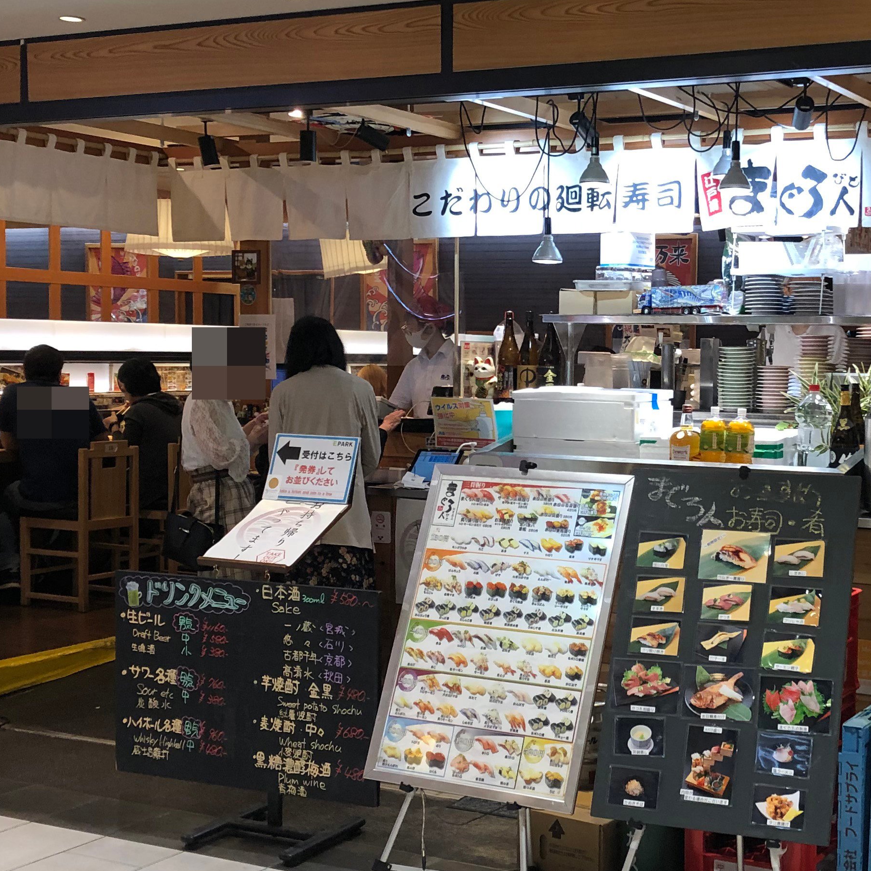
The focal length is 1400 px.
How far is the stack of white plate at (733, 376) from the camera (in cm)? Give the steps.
Opposite edges: (735, 345), (735, 408)
Physical span: about 31.9 cm
Span in the image = 408 - 345 = 63 px
Distance = focal length * physical span / span in the image = 1400 * 31.9 / 63 = 708.9 cm
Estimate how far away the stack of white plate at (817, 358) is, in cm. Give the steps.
Opposite edges: (820, 324), (812, 384)
Physical span: about 33.2 cm
Span in the image = sqrt((820 - 812)^2 + (384 - 324)^2) = 61 px
Distance = focal length * physical span / span in the image = 1400 * 33.2 / 61 = 762.0 cm
